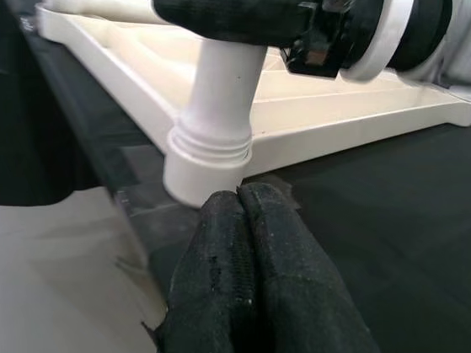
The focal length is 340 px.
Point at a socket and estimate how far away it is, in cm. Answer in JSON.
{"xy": [206, 154], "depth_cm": 19.2}
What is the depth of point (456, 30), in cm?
13.2
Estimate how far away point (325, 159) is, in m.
0.282
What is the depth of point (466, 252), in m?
0.234
